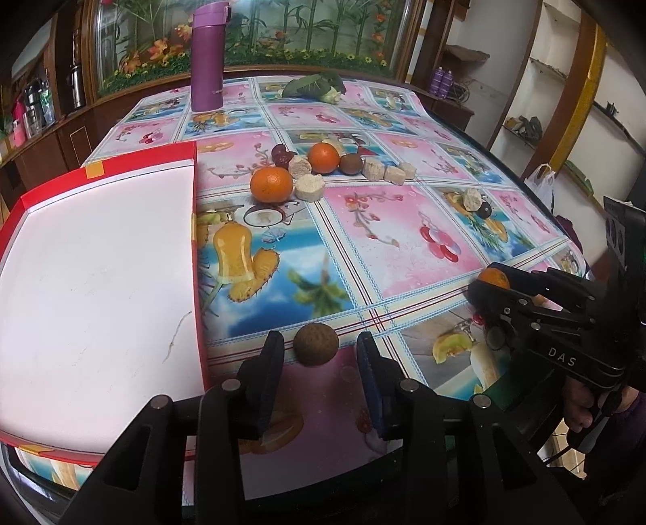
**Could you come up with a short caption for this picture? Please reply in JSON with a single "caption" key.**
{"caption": "Black grippers reach over a colorful tablecloth scattered with small round produce"}

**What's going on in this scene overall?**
A black two-jawed gripper is poised over a table with a bright printed cover, close to a round brown item. Oranges and other small produce are spread across the table beside a white board with a red border, and a person's hand is near a second black gripper on the right. Behind the table are a planted glass display and some shelves.

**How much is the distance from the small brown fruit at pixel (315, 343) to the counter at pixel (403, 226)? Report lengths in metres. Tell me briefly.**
I'd say 0.143 metres.

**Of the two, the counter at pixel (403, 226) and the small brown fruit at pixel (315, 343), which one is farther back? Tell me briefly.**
That's the counter.

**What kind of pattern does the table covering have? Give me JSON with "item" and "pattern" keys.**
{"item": "table covering", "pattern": "a grid of printed panels showing fruit, flowers and tropical scenes"}

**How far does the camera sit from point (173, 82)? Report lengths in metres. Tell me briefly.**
Looks like 0.789 metres.

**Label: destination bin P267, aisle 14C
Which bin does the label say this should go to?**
It should go to bin P267.

